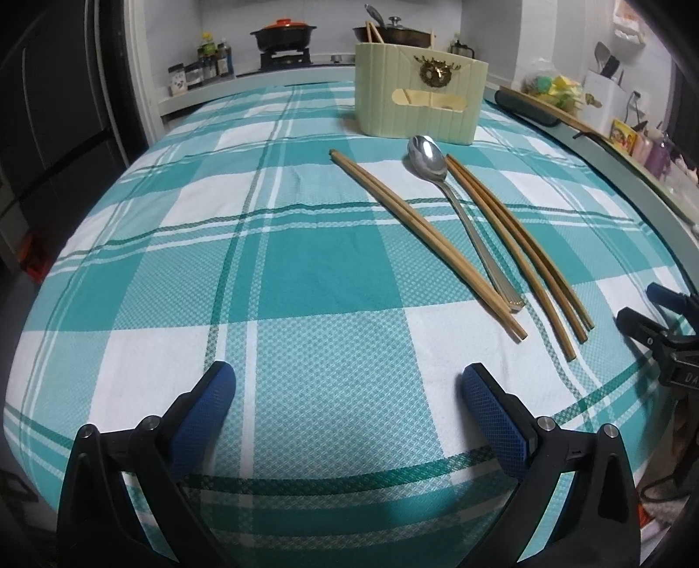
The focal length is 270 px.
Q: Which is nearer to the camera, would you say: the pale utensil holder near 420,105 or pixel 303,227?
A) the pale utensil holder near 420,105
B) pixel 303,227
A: B)
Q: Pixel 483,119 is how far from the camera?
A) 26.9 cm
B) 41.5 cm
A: B)
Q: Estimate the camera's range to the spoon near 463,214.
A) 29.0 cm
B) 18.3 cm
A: B)
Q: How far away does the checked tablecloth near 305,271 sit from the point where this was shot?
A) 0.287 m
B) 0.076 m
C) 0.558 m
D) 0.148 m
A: D)
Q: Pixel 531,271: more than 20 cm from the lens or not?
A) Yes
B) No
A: B)
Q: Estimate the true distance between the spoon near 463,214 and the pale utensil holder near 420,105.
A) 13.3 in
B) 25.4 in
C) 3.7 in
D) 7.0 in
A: D)
